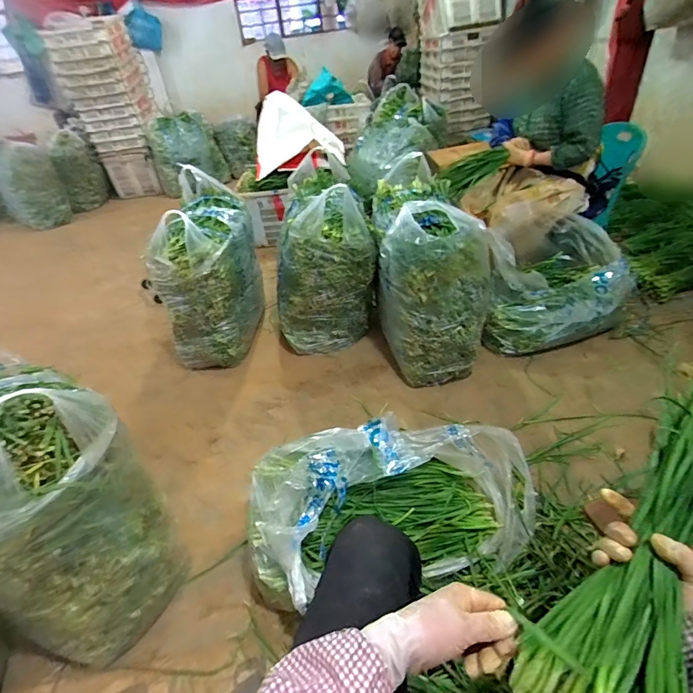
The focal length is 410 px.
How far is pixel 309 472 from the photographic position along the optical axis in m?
0.926

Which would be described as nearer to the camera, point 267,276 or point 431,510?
point 431,510

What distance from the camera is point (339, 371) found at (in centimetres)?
153.9

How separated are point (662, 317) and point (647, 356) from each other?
0.180 m

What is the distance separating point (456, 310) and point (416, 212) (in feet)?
1.083

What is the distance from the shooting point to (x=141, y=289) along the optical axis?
2304 millimetres

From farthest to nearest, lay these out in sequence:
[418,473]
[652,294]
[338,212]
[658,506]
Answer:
1. [652,294]
2. [338,212]
3. [418,473]
4. [658,506]

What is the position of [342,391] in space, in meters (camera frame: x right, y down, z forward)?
(-0.014, 0.167, 1.517)

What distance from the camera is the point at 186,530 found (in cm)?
126.0

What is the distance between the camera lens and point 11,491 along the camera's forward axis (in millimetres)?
657

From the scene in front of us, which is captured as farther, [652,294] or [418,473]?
[652,294]

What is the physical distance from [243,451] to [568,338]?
1198 mm

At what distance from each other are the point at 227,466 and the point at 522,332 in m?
1.130

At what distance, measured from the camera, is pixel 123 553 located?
33.99 inches

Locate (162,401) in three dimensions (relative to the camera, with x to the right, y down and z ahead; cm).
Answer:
(-70.9, 21.2, 157.4)

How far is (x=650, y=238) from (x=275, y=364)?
1576 mm

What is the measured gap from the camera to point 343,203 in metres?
1.353

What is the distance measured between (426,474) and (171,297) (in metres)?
1.071

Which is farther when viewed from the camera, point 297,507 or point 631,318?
point 631,318

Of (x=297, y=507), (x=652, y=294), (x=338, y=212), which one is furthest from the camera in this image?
(x=652, y=294)

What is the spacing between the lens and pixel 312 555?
878 millimetres

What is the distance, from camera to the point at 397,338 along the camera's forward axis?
1424 mm

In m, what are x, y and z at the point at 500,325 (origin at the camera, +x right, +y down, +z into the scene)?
(0.567, -0.076, 1.501)
